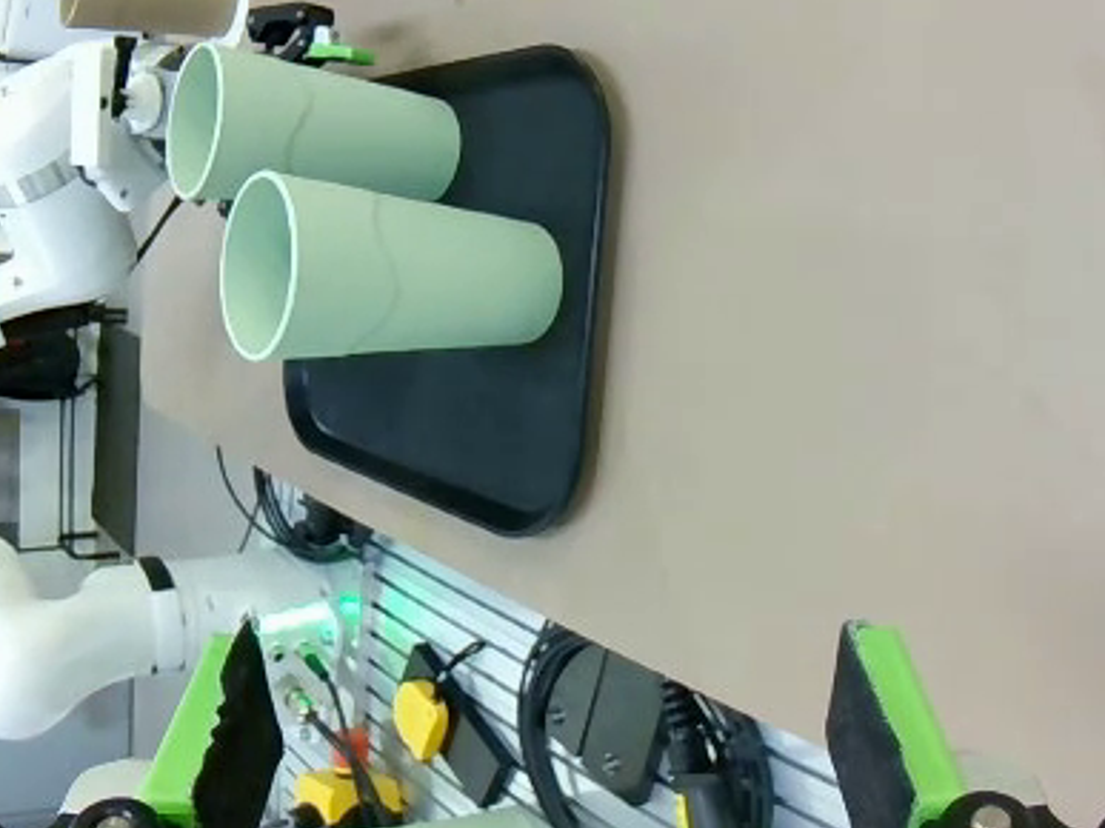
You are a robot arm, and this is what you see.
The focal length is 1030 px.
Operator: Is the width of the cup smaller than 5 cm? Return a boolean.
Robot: false
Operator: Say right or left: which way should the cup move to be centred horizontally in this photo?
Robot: right
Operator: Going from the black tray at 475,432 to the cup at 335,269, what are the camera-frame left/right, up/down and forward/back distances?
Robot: left 5.3 cm; up 8.0 cm; back 15.6 cm
